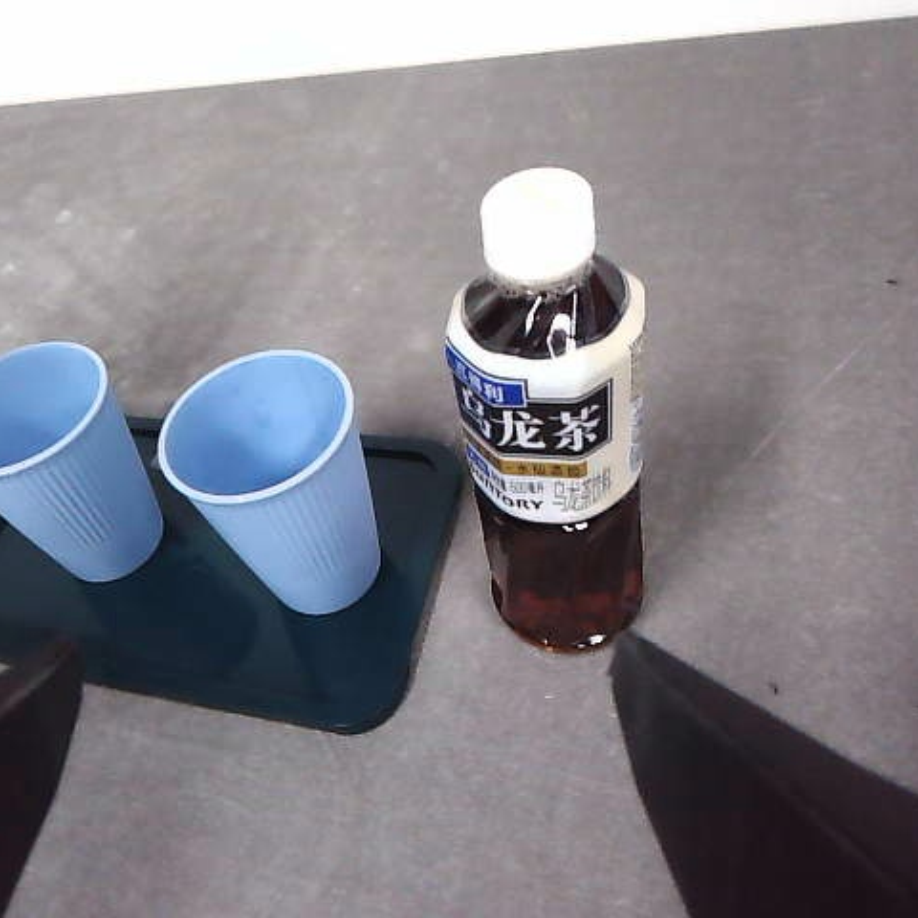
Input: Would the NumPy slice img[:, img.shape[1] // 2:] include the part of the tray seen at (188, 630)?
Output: no
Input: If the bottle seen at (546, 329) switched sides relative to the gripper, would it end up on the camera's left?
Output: yes
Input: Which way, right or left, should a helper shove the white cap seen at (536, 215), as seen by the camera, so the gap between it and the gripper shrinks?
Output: left
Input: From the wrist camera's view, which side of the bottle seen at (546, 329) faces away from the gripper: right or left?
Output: right
